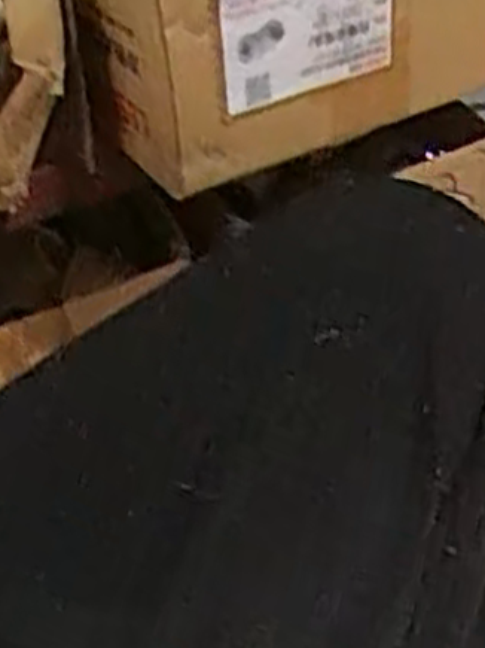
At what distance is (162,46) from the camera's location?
1.537ft

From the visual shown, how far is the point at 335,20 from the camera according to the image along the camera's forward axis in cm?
50.4

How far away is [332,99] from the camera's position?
1.786ft

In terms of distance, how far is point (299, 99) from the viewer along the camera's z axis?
1.701 ft

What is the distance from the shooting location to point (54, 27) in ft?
1.579

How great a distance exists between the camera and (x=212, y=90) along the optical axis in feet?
1.617

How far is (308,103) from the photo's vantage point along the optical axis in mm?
528

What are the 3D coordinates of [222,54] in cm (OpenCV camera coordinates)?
(-0.8, -11.4, 48.7)

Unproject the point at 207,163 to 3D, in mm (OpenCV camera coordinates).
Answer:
(-15, -72, 512)

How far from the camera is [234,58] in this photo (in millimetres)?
490

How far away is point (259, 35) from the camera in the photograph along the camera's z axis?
0.490 m

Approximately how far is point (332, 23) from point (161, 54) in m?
0.083

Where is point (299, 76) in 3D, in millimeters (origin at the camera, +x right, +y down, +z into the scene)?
(26, -110, 507)
